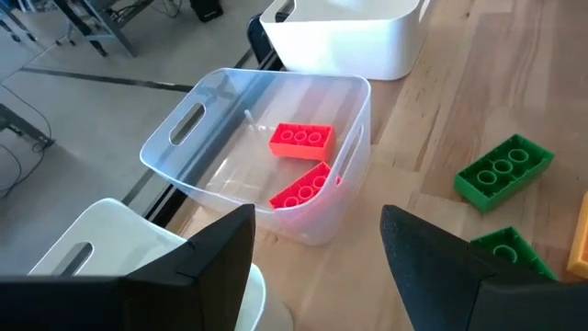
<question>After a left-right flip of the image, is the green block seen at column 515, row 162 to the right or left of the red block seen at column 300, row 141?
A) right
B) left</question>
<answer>B) left</answer>
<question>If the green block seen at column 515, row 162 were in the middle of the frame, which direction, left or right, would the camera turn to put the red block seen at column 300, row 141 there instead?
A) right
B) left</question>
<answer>B) left</answer>
